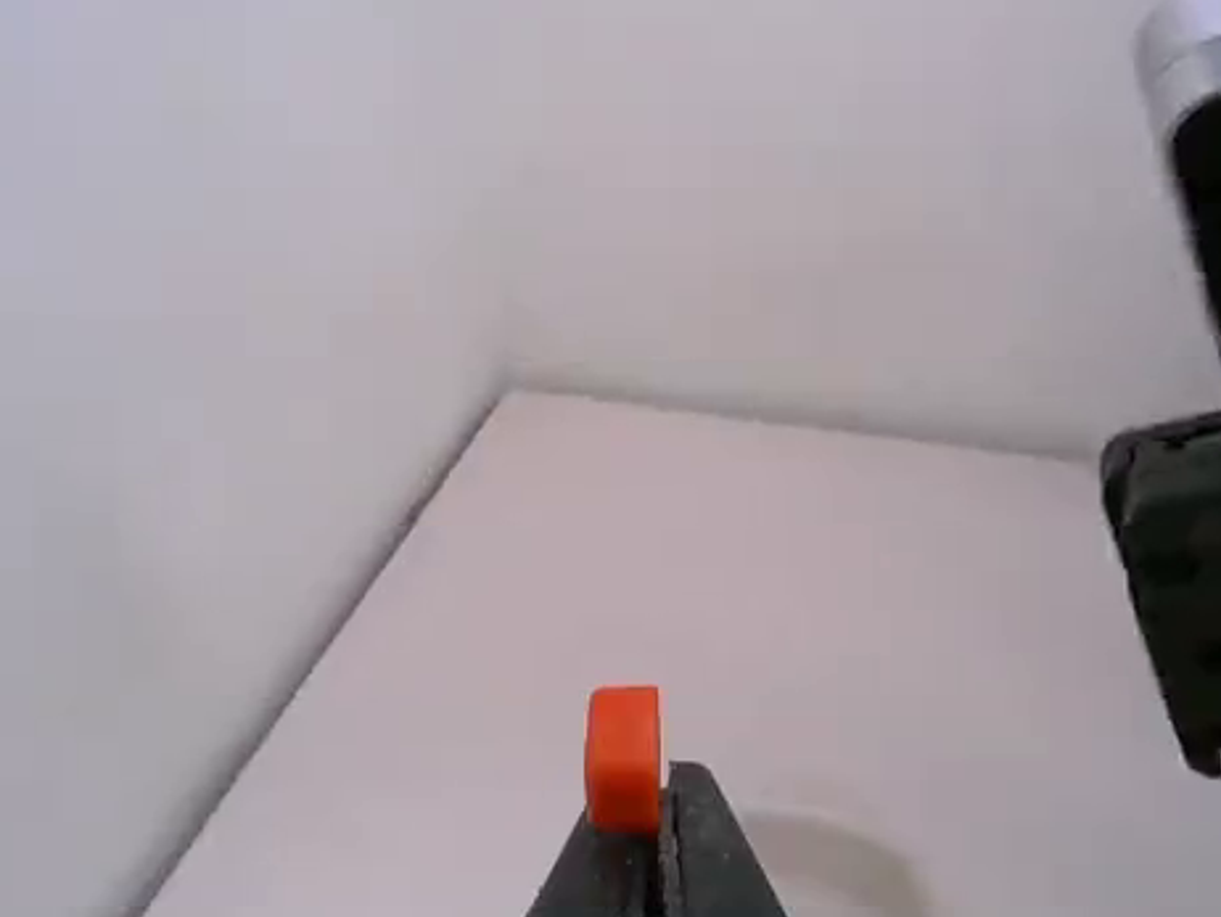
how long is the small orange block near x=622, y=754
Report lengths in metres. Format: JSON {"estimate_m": 0.011}
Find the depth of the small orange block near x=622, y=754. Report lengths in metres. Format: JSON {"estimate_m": 0.076}
